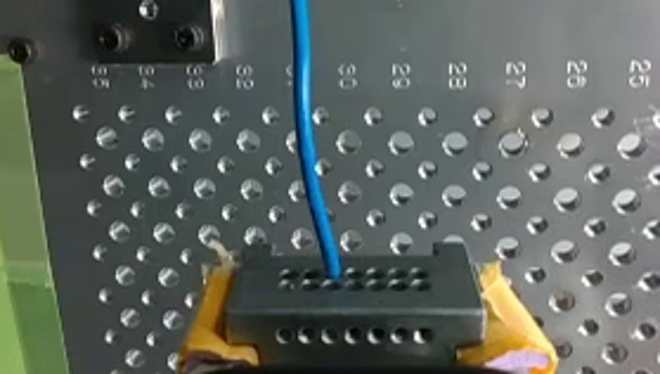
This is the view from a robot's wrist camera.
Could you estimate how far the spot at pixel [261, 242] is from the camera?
11.4 inches

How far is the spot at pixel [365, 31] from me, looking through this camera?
10.1 inches

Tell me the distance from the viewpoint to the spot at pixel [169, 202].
11.5 inches

